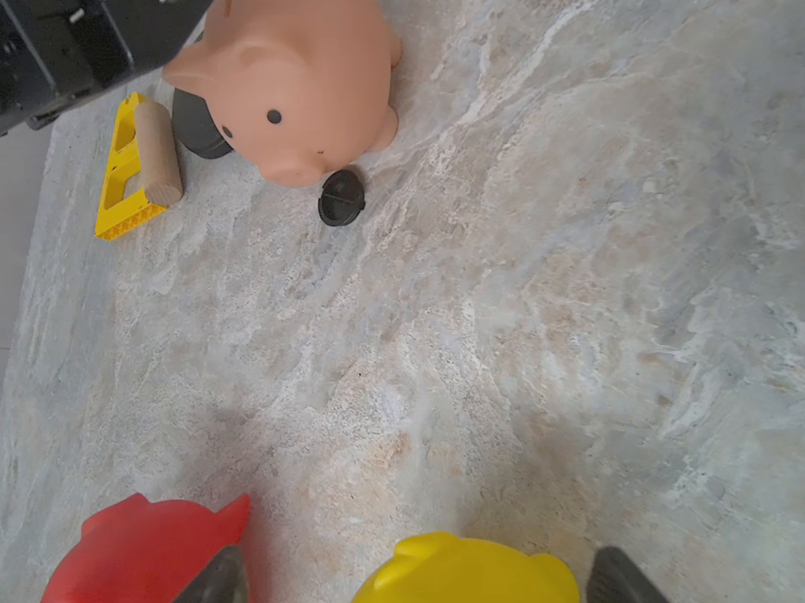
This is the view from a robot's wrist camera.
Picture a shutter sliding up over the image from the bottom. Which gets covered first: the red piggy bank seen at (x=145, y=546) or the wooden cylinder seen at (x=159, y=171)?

the red piggy bank

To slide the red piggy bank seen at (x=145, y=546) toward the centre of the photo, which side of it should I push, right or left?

left

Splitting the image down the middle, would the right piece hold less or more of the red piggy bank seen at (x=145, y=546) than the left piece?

less

